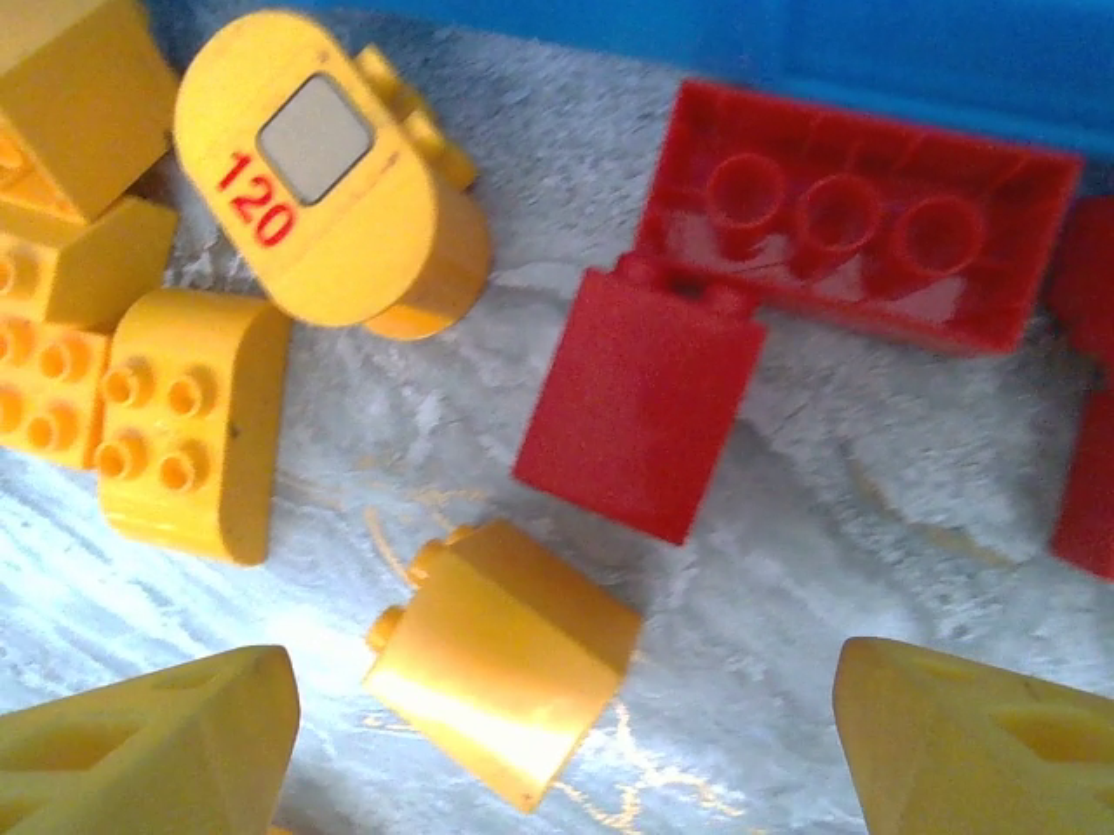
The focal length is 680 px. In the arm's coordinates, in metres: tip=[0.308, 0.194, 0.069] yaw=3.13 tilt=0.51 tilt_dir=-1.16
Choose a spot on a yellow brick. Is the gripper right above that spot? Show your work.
Yellow brick: pixel (496, 688)
Spot straight below the gripper: (606, 613)
Offset right in the picture ≈ -0.017 m
Offset up in the picture ≈ -0.010 m
Picture right, in the arm's axes = (cos(yaw), sin(yaw)) = (cos(3.13), sin(3.13)) = (-1.000, 0.012)
Picture up, in the arm's axes = (-sin(yaw), cos(yaw)) = (-0.012, -1.000)
Move = offset right * picture right + offset up * picture up = -0.017 * (-1.000, 0.012) + (-0.010) * (-0.012, -1.000) = (0.017, 0.010) m
New position = tip + move = (0.308, 0.194) + (0.017, 0.010) = (0.325, 0.204) m
Distance to move = sqrt(0.017^2 + 0.010^2) = 0.01972 m
Lined up (within 0.02 m)? 0.01972 < 0.02, so yes
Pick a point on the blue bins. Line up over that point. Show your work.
Blue bins: pixel (697, 35)
Spot straight below the gripper: (606, 613)
Offset right in the picture ≈ 0.020 m
Offset up in the picture ≈ 0.093 m
Picture right, in the arm's axes = (cos(yaw), sin(yaw)) = (cos(3.13), sin(3.13)) = (-1.000, 0.012)
Picture up, in the arm's axes = (-sin(yaw), cos(yaw)) = (-0.012, -1.000)
Move = offset right * picture right + offset up * picture up = 0.020 * (-1.000, 0.012) + 0.093 * (-0.012, -1.000) = (-0.021, -0.093) m
New position = tip + move = (0.308, 0.194) + (-0.021, -0.093) = (0.287, 0.101) m
Distance to move = sqrt((-0.021)^2 + (-0.093)^2) = 0.095 m
Lined up before moving (within 0.02 m)? 0.095 >= 0.02, so no
